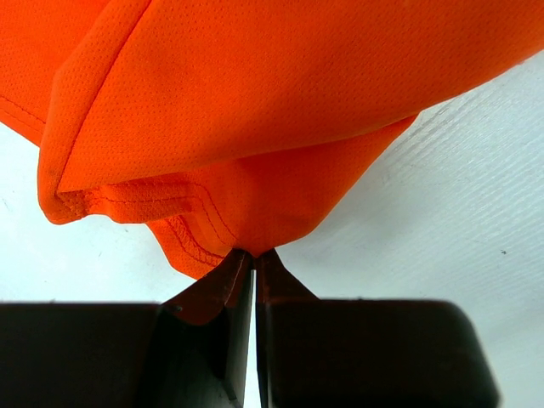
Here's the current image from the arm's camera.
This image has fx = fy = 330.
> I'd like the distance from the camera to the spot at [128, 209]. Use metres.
The depth is 0.126 m.
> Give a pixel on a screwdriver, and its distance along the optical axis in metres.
The camera can't see the screwdriver from here.
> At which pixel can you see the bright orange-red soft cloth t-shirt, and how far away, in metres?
[255, 102], 0.096 m
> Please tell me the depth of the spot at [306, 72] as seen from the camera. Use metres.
About 0.093 m.
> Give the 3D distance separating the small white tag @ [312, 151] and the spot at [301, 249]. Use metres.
I can't spot any small white tag.
